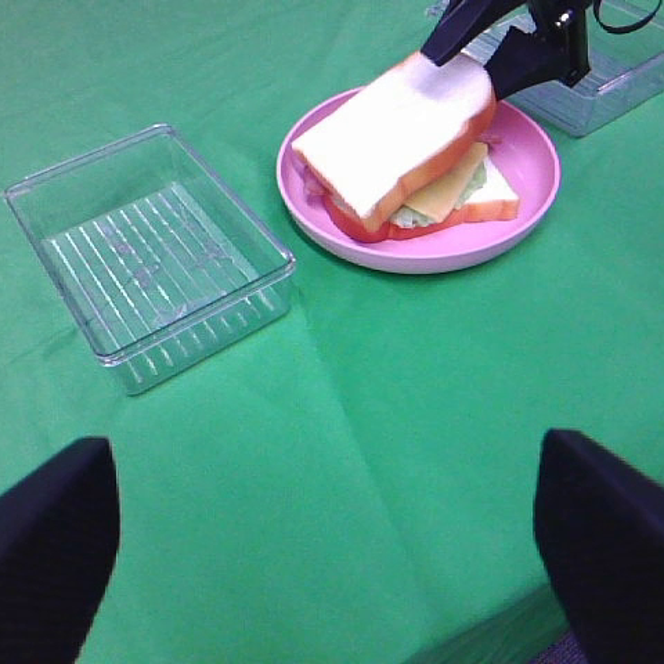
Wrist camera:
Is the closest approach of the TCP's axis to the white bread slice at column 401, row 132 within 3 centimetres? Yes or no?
no

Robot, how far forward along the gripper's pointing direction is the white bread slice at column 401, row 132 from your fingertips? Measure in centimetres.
40 centimetres

